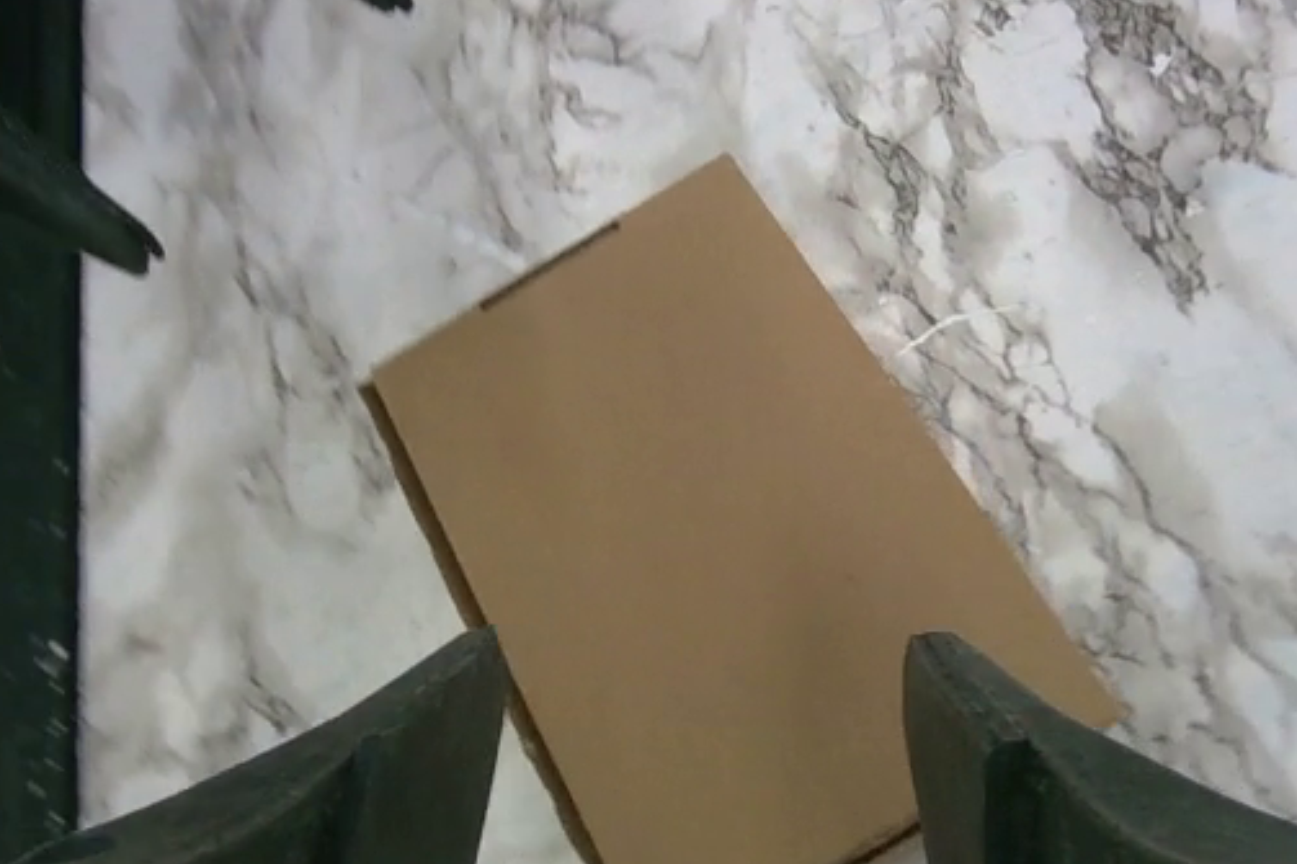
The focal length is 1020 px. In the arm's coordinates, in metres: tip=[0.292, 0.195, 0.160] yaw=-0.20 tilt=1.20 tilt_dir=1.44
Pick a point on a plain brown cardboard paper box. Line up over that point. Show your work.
Plain brown cardboard paper box: at (674, 481)
Going straight down, the gripper lands at: (796, 736)
Offset right in the picture ~ -0.032 m
Offset up in the picture ~ 0.072 m
Picture right, in the arm's axes = (cos(yaw), sin(yaw)) = (cos(-0.20), sin(-0.20)) = (0.980, -0.199)
Picture up, in the arm's axes = (-sin(yaw), cos(yaw)) = (0.199, 0.980)
Move = offset right * picture right + offset up * picture up = -0.032 * (0.980, -0.199) + 0.072 * (0.199, 0.980) = (-0.017, 0.077) m
New position = tip + move = (0.292, 0.195) + (-0.017, 0.077) = (0.275, 0.272) m
Length of the move = sqrt((-0.017)**2 + 0.077**2) = 0.079 m
Lined up already (within 0.02 m)? 0.079 >= 0.02, so no
